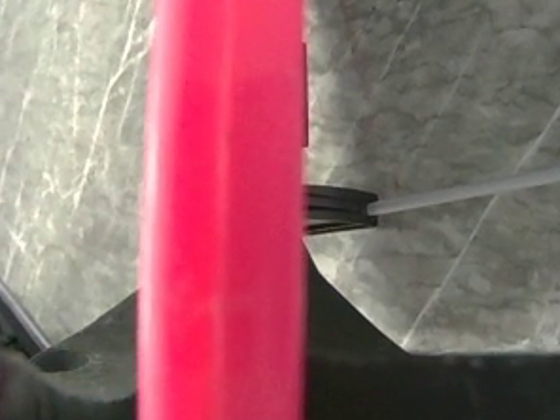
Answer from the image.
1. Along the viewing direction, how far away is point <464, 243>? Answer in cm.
roughly 27.9 cm
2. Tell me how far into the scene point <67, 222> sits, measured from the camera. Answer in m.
roughly 0.567 m
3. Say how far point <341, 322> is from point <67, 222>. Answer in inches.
roughly 20.0 in
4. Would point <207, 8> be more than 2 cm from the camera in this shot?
yes
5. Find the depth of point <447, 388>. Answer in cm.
roughly 3.3 cm
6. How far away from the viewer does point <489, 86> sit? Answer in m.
roughly 0.265 m
